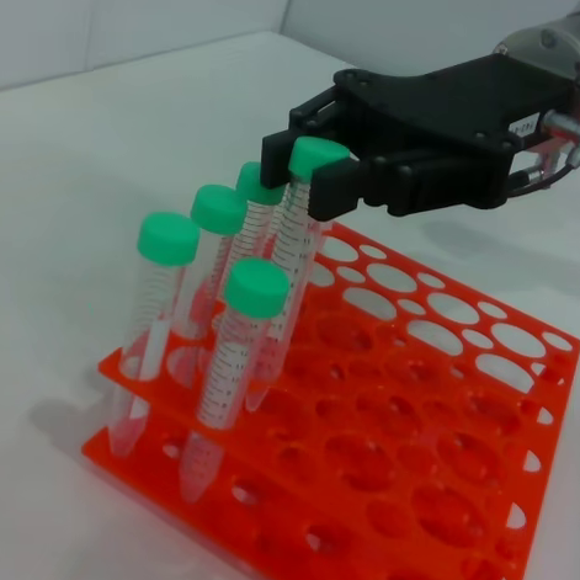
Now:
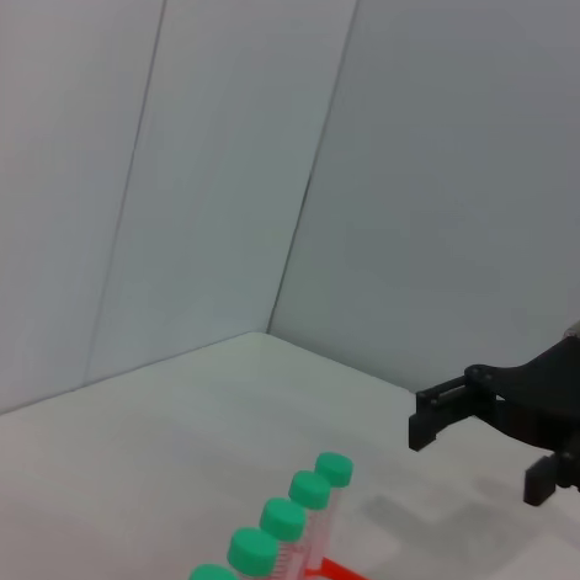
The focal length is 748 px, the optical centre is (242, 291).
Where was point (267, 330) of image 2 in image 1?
[280, 30]
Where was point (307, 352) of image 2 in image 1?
[321, 55]
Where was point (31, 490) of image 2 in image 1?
[36, 164]
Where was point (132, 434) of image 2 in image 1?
[137, 121]
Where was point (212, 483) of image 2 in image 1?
[220, 169]
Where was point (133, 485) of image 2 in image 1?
[140, 167]
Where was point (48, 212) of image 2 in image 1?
out of view
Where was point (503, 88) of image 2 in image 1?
out of view
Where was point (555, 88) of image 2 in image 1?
out of view
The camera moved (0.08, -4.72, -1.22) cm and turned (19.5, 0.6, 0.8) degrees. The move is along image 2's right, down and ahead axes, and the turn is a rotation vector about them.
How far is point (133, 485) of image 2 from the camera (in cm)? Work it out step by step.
In image 1: (140, 167)
Lens distortion: small
Without the rotation = (140, 167) rotated by (-19.5, -0.6, -0.8) degrees = (132, 426)
Disparity in y = 426 - 485 = -59 px
Pixels from centre = 426 - 291 = 135 px
Depth = (focal length · move down - pixels from centre · move ahead) / disparity = (748 · (-4.72) - 135 · (-1.22)) / (-59) = (-3530.56 - (-164.7)) / (-59) = -3365.86 / (-59) = 57.0 cm
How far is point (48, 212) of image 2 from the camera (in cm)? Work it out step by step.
In image 1: out of view, so can't triangulate
Depth by eye ≈ 58.9 cm
